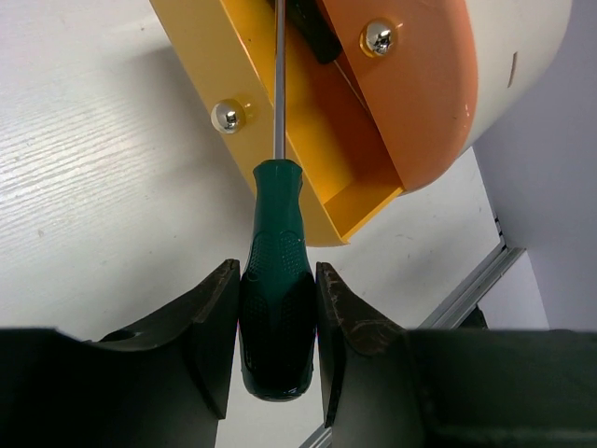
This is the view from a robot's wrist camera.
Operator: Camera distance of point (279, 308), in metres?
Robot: ~0.134 metres
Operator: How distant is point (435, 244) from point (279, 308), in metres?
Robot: ~0.494 metres
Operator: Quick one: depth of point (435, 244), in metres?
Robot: ~0.572 metres
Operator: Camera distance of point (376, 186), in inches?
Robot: ~12.1 inches
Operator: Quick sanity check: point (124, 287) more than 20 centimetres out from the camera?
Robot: Yes
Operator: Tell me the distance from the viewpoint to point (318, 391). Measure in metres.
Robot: ~0.453 metres
